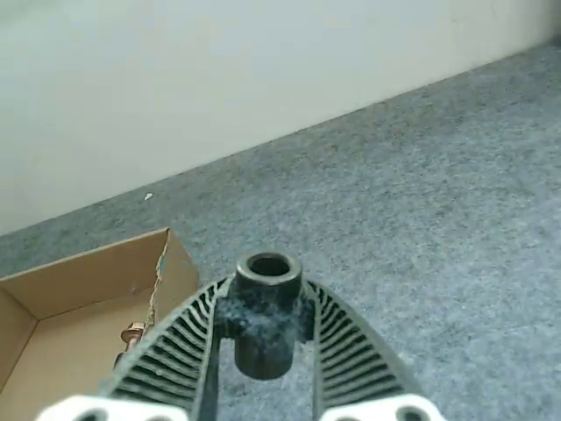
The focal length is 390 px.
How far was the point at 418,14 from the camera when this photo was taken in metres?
0.399

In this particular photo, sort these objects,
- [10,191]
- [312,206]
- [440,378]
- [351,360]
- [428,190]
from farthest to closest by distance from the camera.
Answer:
[10,191]
[312,206]
[428,190]
[440,378]
[351,360]

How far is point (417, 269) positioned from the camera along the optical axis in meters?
0.255

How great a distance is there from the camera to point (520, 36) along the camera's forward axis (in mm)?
420

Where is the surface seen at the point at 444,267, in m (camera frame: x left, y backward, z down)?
(-0.097, -0.249, 0.036)

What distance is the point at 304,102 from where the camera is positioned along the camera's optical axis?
0.440 meters

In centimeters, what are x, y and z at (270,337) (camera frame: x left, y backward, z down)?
(0.5, -10.5, 3.4)

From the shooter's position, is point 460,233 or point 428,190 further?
point 428,190

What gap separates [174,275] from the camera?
0.277m

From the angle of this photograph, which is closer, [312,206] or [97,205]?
[312,206]

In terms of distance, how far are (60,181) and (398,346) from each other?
16.99 inches

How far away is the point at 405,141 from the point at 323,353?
0.310m

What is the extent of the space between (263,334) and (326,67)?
370 mm

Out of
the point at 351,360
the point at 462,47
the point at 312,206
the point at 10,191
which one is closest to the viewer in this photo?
the point at 351,360

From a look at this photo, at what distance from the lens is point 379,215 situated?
30.5 centimetres

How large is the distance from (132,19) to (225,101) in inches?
4.52

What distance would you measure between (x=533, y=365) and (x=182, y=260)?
0.226 meters

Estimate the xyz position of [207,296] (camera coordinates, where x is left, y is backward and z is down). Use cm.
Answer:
(2.3, -11.0, 2.4)

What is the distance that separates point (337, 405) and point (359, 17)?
0.398 m

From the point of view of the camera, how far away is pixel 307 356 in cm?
23.3

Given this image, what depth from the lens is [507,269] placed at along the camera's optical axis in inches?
9.19

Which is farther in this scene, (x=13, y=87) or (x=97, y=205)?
(x=97, y=205)

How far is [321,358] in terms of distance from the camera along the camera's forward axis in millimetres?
91
